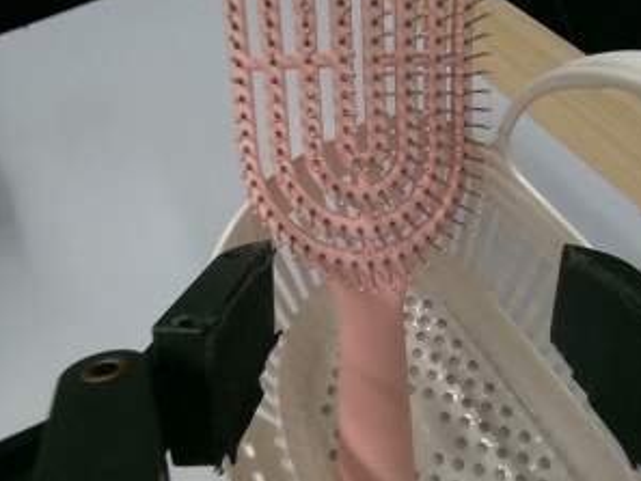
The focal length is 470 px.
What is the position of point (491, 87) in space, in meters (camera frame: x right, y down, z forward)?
(0.116, -0.104, 0.307)

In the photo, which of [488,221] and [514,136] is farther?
[514,136]

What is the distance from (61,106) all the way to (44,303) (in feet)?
0.520

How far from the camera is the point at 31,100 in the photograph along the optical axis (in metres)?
0.359

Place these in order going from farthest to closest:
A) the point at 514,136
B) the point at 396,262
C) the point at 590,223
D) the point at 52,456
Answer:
1. the point at 514,136
2. the point at 590,223
3. the point at 396,262
4. the point at 52,456

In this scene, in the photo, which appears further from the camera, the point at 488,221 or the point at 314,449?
the point at 314,449

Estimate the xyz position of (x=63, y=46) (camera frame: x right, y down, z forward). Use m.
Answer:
(-0.201, -0.153, 0.390)

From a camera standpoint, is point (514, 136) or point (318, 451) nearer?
point (318, 451)

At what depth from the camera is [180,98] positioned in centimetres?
33.9

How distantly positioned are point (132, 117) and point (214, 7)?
0.128m

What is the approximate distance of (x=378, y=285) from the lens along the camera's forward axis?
139mm

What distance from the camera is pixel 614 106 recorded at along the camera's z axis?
0.996 feet

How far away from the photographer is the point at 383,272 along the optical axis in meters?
0.138

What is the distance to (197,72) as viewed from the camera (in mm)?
351

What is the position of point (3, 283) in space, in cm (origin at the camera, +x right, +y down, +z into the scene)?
(-17.3, 2.4, 27.6)

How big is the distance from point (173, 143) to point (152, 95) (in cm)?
5.3

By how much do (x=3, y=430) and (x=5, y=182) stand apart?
0.160m

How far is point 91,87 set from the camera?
35.8 centimetres

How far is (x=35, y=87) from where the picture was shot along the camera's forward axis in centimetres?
36.6

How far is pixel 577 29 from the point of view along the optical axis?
3.633 feet

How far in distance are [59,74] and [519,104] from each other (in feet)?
1.190

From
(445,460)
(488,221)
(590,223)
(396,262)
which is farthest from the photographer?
(590,223)

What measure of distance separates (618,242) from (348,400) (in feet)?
0.573
